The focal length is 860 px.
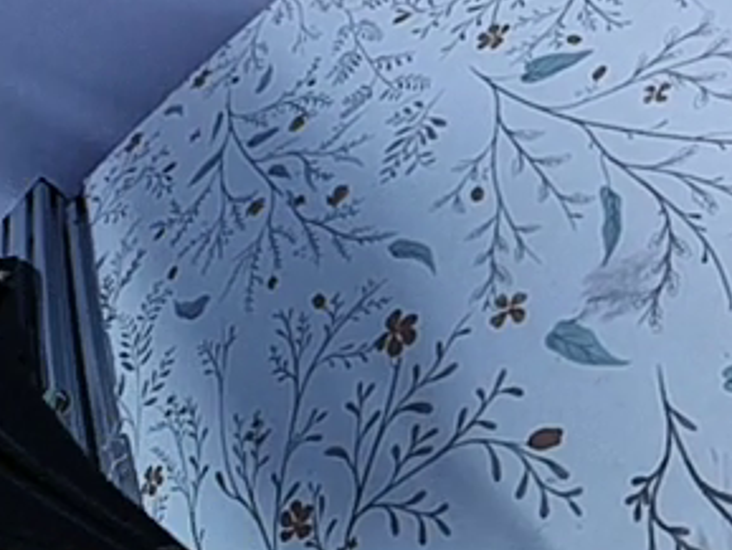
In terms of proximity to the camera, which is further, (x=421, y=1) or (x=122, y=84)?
(x=122, y=84)

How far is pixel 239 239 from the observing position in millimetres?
421

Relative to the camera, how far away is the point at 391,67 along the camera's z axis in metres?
0.432

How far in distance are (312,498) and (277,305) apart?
0.335ft

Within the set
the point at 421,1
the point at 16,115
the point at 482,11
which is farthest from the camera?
the point at 16,115

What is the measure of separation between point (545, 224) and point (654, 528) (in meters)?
0.125

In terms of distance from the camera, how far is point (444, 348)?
297mm

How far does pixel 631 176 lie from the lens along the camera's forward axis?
0.955 ft

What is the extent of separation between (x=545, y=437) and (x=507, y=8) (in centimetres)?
23.5

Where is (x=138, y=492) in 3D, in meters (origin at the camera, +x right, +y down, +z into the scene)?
(-0.100, 0.091, 0.355)

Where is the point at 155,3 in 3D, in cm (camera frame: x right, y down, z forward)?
(-16.4, -20.8, 63.3)

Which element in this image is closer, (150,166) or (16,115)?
(150,166)

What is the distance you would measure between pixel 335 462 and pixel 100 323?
0.717ft

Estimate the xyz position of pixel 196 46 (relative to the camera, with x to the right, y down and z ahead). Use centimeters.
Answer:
(-13.6, -18.0, 66.2)

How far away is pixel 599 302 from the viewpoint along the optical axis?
10.54 inches

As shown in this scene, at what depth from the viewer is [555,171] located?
0.316 m

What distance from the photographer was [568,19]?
0.369 meters

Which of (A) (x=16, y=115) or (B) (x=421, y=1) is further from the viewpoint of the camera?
(A) (x=16, y=115)

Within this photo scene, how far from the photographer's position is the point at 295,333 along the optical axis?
1.154 ft

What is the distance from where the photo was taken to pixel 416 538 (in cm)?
25.7

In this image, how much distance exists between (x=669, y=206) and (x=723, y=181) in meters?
0.020

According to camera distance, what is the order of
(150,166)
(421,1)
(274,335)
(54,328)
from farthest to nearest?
(150,166), (54,328), (421,1), (274,335)

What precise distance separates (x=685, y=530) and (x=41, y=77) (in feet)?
1.919
